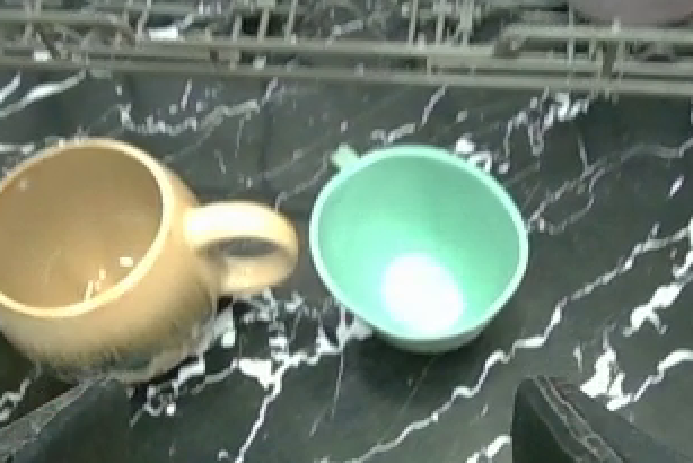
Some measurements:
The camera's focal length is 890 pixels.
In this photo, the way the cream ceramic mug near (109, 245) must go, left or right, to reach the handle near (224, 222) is right.
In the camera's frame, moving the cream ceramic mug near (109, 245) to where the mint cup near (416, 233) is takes 146 mm to the right, 5 mm up and 3 mm back.
